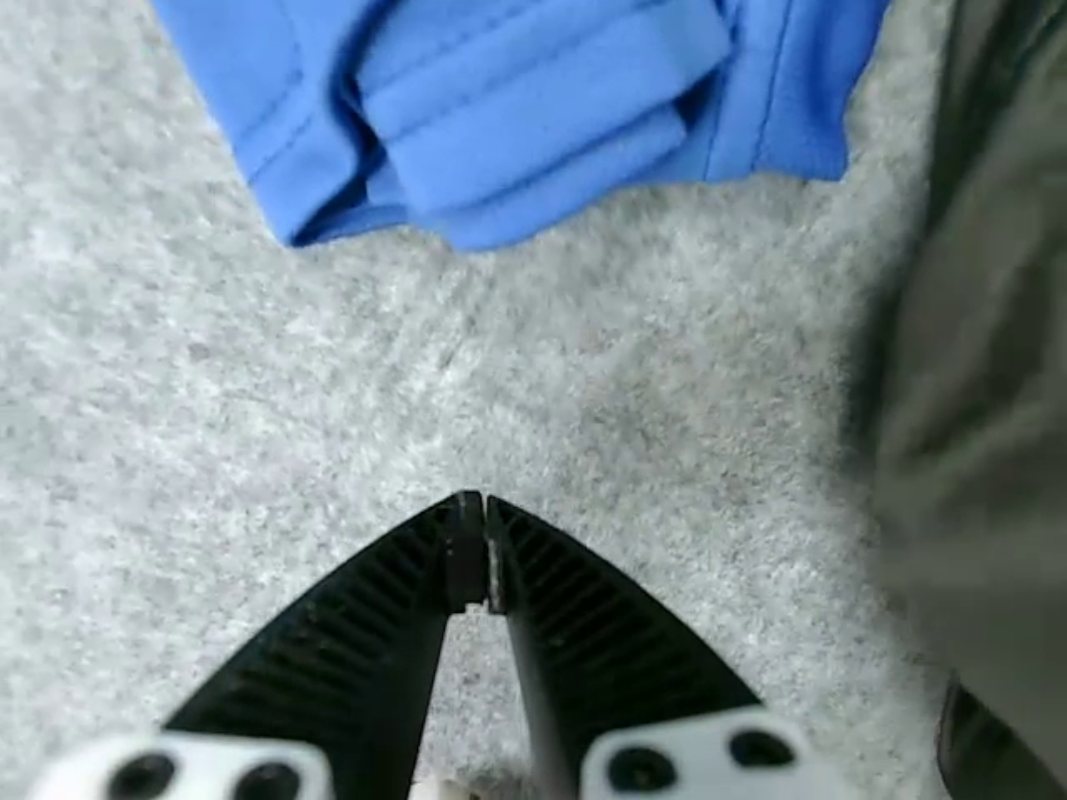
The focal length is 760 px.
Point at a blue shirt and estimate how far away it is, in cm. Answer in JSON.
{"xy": [472, 120], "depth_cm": 8.7}
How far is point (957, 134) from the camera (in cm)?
13.1
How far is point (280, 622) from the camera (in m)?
0.10
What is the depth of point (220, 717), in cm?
8.0
